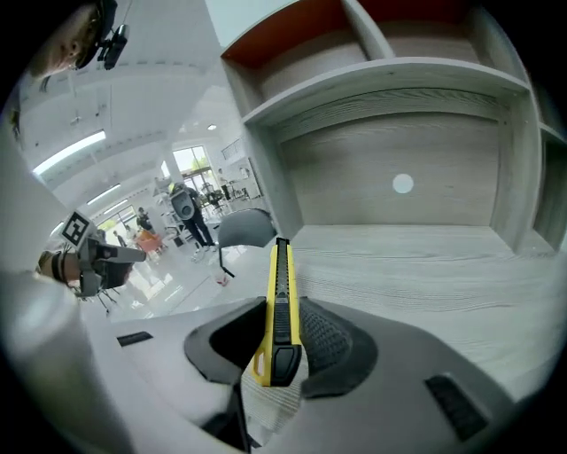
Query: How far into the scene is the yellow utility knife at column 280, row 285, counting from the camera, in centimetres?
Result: roughly 11.9 centimetres
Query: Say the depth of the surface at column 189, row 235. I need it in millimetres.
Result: roughly 3179 millimetres
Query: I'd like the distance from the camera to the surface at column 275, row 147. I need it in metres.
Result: roughly 0.350 metres
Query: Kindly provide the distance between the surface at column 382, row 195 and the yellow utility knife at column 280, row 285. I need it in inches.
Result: roughly 13.6 inches
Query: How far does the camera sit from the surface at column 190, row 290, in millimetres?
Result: roughly 1527 millimetres
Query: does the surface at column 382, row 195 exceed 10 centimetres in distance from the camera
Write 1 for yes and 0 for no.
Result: 1
